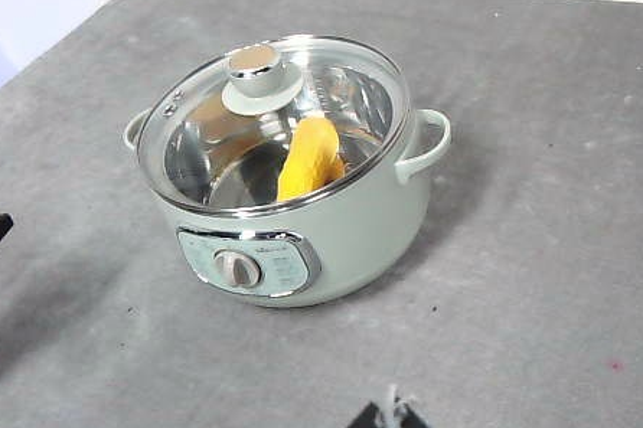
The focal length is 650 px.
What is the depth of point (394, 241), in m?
0.565
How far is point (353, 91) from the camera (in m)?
0.596
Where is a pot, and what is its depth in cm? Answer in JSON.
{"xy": [211, 146], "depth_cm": 62.2}
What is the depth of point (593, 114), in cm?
69.2
